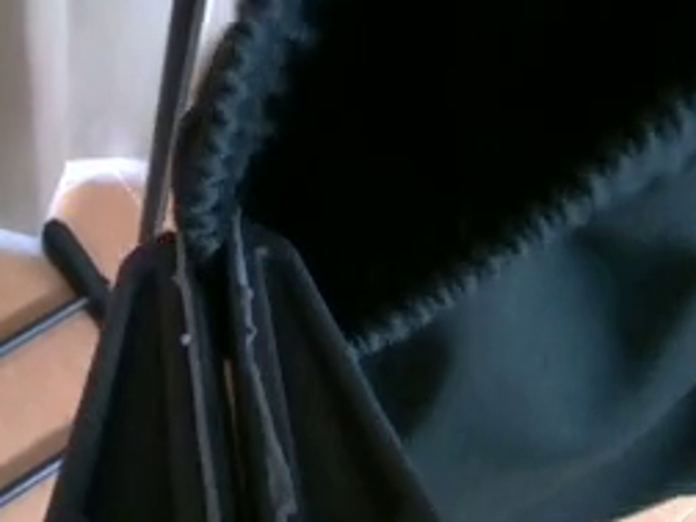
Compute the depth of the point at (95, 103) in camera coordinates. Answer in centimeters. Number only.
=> 113.7
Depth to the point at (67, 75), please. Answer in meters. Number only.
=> 1.077
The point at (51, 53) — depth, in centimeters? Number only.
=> 93.8
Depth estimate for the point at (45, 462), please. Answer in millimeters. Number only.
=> 1067
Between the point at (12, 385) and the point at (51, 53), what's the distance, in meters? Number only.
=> 0.436
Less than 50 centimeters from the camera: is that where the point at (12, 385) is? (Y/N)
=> N.
